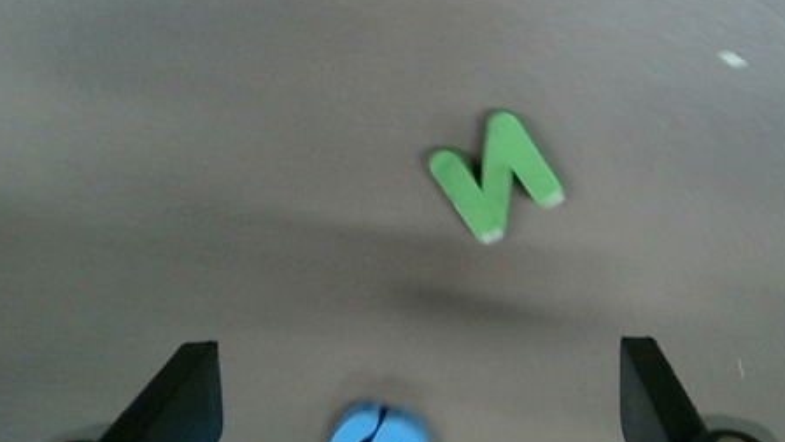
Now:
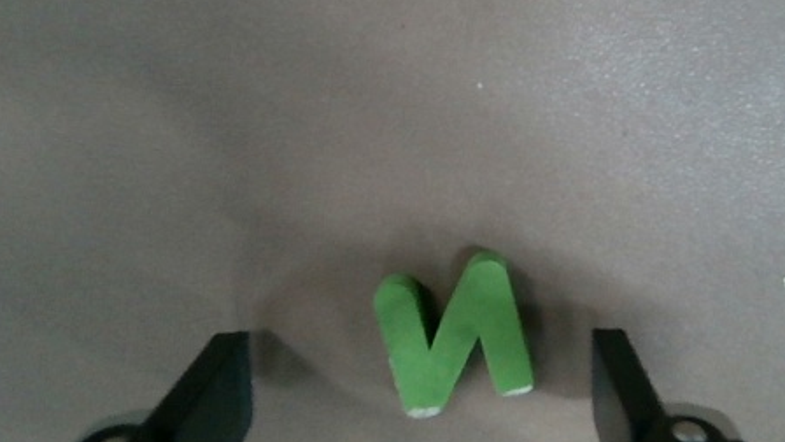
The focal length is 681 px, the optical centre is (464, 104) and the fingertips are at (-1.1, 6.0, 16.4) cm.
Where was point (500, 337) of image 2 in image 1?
[527, 165]
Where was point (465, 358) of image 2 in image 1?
[508, 189]
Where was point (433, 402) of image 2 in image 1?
[496, 227]
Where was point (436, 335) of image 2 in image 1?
[482, 179]
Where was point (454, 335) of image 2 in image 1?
[495, 175]
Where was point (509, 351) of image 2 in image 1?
[537, 172]
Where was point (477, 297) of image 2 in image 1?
[502, 141]
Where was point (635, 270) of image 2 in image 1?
[611, 88]
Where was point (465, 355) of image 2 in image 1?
[507, 187]
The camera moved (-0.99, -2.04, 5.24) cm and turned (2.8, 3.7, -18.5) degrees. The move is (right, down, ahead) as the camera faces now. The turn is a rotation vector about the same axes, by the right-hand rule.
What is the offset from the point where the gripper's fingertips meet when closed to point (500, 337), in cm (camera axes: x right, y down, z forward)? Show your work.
In image 1: (527, 165)
Lens distortion: small
With the camera's turn undone = (527, 165) rotated by (-2.8, -3.7, 18.5) degrees = (456, 208)
Disparity in y = 208 − 337 = -129 px
Pixels from centre = 208 − 104 = 104 px
Depth = (focal length × move down − pixels from centre × move ahead) / disparity = (681 × (-2.04) − 104 × 5.24) / (-129) = (-1389.24 − 544.96) / (-129) = -1934.2 / (-129) = 15.0 cm
Right of the camera = (x − centre x) × depth / focal length = (500 − 464) × 15.0 / 681 = 0.8 cm
Down from the camera = (y − centre y) × depth / focal length = (337 − 104) × 15.0 / 681 = 5.1 cm
Offset = (right, down, depth) − fingertips = (0.8, 5.1, 15.0) − (-1.1, 6.0, 16.4) = (1.9, -0.9, -1.4) cm
Between the fingers? yes
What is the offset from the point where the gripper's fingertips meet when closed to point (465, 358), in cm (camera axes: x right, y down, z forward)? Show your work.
In image 1: (508, 189)
Lens distortion: small
With the camera's turn undone = (508, 189) rotated by (-2.8, -3.7, 18.5) degrees = (430, 225)
Disparity in y = 225 − 358 = -133 px
Pixels from centre = 225 − 104 = 121 px
Depth = (focal length × move down − pixels from centre × move ahead) / disparity = (681 × (-2.04) − 121 × 5.24) / (-133) = (-1389.24 − 634.04) / (-133) = -2023.28 / (-133) = 15.2 cm
Right of the camera = (x − centre x) × depth / focal length = (465 − 464) × 15.2 / 681 = 0.0 cm
Down from the camera = (y − centre y) × depth / focal length = (358 − 104) × 15.2 / 681 = 5.7 cm
Offset = (right, down, depth) − fingertips = (0.0, 5.7, 15.2) − (-1.1, 6.0, 16.4) = (1.1, -0.3, -1.2) cm
Between the fingers? yes
